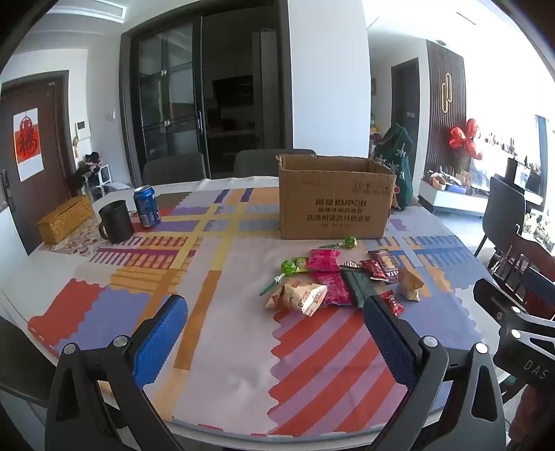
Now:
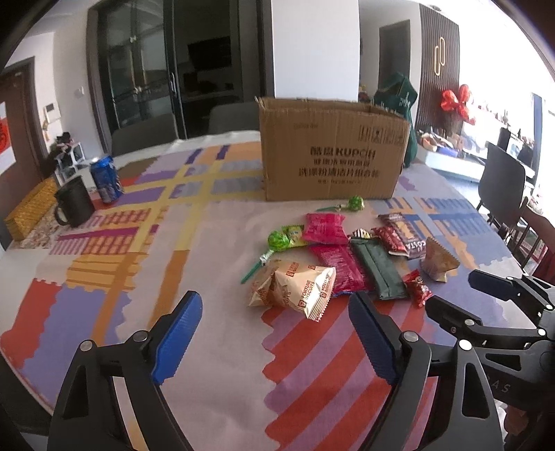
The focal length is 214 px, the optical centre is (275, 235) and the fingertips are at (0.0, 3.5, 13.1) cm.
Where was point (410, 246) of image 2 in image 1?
[390, 274]
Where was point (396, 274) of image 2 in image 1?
[374, 293]
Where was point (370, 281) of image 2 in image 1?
[352, 296]
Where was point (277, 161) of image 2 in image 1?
[290, 209]
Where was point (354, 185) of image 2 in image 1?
[350, 228]
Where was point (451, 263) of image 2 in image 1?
[418, 284]
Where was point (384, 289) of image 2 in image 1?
[361, 302]
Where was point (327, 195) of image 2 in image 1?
[328, 236]
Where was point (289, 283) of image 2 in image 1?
[292, 292]
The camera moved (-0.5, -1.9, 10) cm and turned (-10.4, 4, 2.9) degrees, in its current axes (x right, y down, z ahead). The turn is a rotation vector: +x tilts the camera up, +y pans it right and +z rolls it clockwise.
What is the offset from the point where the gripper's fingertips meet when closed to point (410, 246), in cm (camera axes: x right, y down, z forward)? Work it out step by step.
Match in image 1: (390, 274)
Lens distortion: too large to triangulate
Depth ≈ 24.8 cm
Right of the camera ≈ 18.4 cm
Down from the camera ≈ 1.5 cm
From the fingertips = (right, down, depth) − fingertips = (18.4, 1.5, 24.8) − (0.0, 3.5, 13.1) = (18.4, -2.0, 11.7) cm
Is that point where the fingertips would close? no
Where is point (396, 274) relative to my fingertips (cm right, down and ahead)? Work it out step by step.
Match in image 1: (374, 293)
Lens distortion: significant, but it mostly cancels in the depth
With the camera's turn undone = (374, 293) rotated by (10.4, -4, -2.9) degrees = (355, 247)
Shift in x = 355 − 396 = -41 px
Pixels from centre = 355 − 275 = 80 px
Depth = (focal length × move right − pixels from centre × move ahead) ÷ shift = (214 × (-0.5) − 80 × 10) ÷ (-41) = (-107 − 800) ÷ (-41) = -907 ÷ (-41) = 22.1 cm
Right of the camera ≈ 14.5 cm
Down from the camera ≈ 4.6 cm
From the fingertips = (right, down, depth) − fingertips = (14.5, 4.6, 22.1) − (0.0, 3.5, 13.1) = (14.5, 1.1, 9.0) cm
Is that point where the fingertips would close? no
